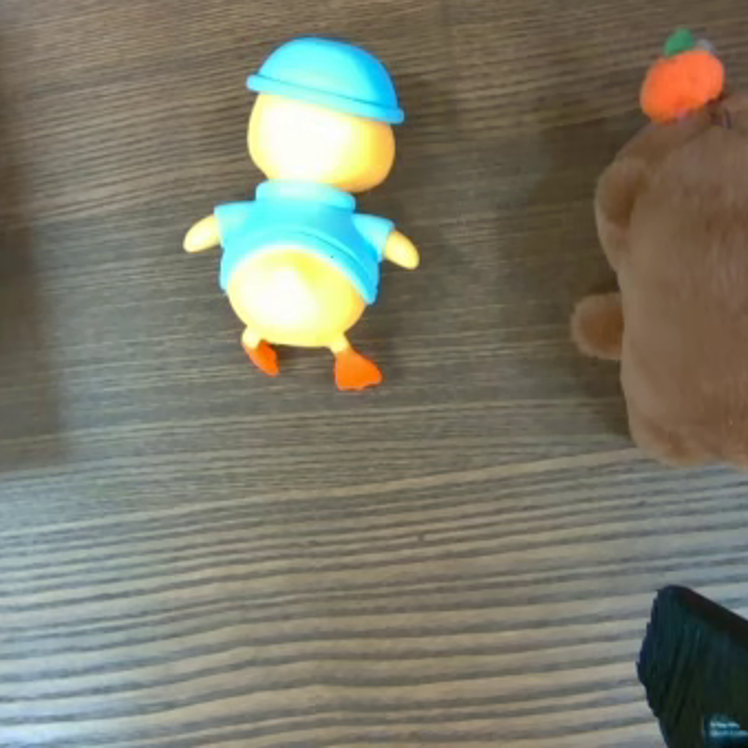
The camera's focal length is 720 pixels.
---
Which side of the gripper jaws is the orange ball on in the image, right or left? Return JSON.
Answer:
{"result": "right"}
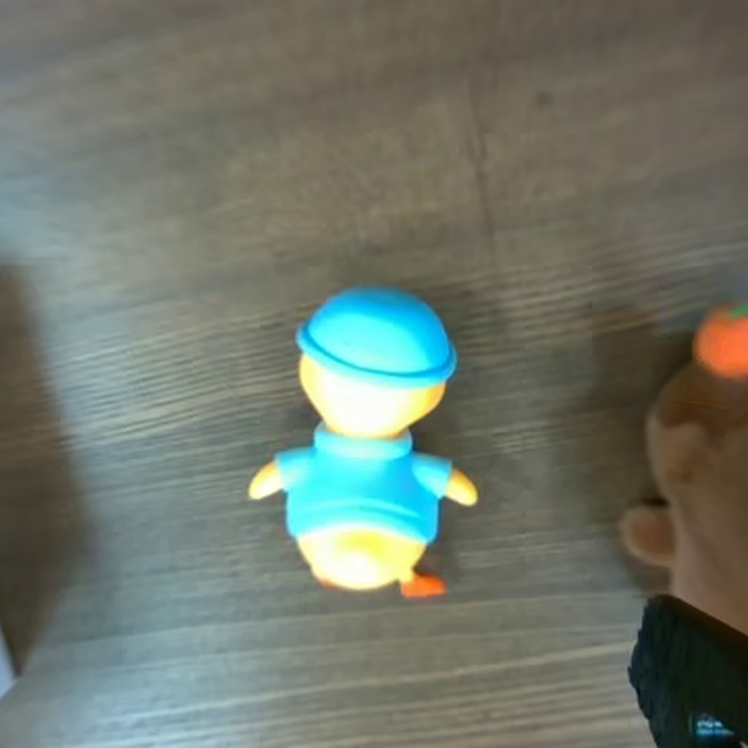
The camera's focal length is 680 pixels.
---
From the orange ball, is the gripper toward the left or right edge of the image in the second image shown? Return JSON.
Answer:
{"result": "left"}
